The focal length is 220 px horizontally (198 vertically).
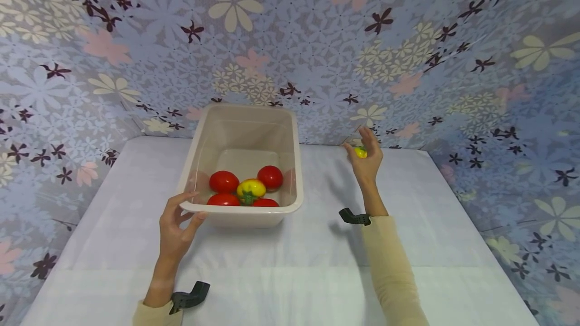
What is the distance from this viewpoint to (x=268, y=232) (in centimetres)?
53.2

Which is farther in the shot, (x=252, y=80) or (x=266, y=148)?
(x=266, y=148)

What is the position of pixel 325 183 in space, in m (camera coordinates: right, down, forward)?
(0.123, 0.069, 0.646)

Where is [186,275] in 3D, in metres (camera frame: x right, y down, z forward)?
(-0.201, 0.259, 0.452)

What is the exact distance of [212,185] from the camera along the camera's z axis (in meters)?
0.548

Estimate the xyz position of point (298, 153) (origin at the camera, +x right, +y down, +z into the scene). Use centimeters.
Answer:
(3.3, -2.1, 47.7)

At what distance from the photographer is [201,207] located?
379 mm

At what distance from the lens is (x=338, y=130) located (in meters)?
0.664

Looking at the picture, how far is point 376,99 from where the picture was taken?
1.752 feet

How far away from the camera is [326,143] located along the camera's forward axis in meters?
0.747

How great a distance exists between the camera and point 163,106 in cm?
56.7

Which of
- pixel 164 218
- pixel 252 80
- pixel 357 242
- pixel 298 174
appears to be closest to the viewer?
pixel 164 218

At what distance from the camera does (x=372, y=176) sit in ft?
1.636

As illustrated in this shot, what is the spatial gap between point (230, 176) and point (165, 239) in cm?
23.3

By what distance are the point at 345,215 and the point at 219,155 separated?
1.336ft

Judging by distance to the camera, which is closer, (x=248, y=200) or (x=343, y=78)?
(x=343, y=78)

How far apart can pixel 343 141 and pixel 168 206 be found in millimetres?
566

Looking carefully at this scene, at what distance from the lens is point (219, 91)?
52.5cm

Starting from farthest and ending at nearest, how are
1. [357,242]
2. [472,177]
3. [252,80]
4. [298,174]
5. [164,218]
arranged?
[472,177], [357,242], [252,80], [298,174], [164,218]

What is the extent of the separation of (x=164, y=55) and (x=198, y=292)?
1.636 ft

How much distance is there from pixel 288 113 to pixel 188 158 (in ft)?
0.916

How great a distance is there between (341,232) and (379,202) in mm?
142

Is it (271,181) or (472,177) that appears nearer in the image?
(271,181)
